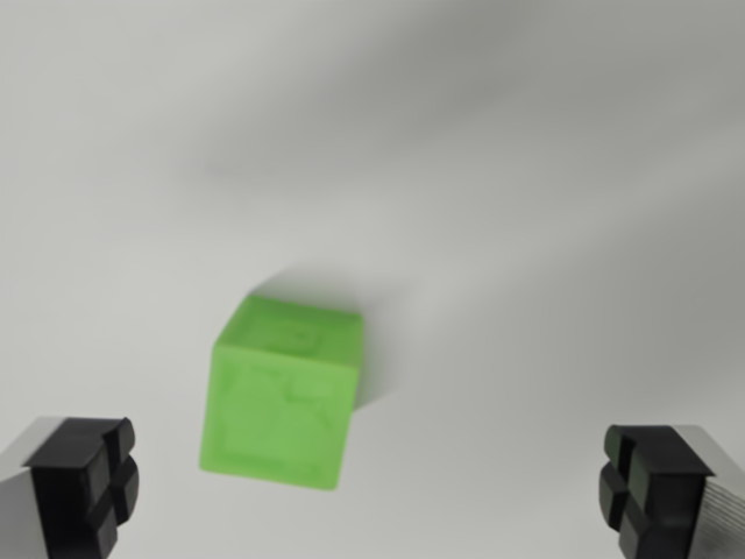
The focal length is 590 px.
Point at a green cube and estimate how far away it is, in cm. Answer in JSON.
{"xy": [285, 358], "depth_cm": 22.1}
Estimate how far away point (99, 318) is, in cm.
27.3
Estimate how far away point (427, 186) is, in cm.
25.1
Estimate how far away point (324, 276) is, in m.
0.27
